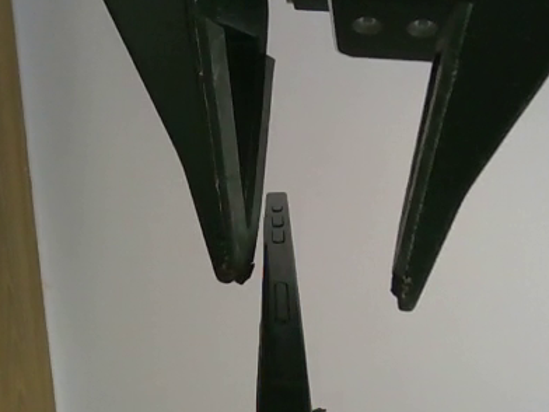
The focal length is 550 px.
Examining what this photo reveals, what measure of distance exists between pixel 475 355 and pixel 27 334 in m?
0.424

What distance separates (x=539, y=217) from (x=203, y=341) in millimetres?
348

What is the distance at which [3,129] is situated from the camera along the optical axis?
500mm

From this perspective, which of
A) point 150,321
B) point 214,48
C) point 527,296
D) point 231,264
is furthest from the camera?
point 150,321

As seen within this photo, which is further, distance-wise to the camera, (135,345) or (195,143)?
(135,345)

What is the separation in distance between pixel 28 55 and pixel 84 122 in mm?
91

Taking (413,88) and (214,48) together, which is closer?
(214,48)

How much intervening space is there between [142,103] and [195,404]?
1.012 feet

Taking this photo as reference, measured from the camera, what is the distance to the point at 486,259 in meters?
0.521

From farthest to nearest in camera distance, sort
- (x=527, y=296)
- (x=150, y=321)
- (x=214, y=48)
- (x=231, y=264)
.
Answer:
(x=150, y=321) > (x=527, y=296) > (x=231, y=264) > (x=214, y=48)

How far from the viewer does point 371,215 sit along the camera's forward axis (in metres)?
0.535

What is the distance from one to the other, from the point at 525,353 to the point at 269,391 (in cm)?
50.8

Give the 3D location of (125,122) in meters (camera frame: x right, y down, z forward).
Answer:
(-0.150, -0.083, 0.561)

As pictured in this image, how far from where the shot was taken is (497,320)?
519mm

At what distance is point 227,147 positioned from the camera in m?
0.116

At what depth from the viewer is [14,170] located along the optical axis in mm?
509

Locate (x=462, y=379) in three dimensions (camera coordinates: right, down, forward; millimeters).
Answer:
(185, 169, 521)

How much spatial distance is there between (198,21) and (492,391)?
523 millimetres

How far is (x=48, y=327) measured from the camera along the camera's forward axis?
55.9 cm

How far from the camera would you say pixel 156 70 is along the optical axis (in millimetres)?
104

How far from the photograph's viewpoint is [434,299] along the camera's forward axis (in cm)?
52.3

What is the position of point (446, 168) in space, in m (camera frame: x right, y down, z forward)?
(0.032, -0.007, 0.103)
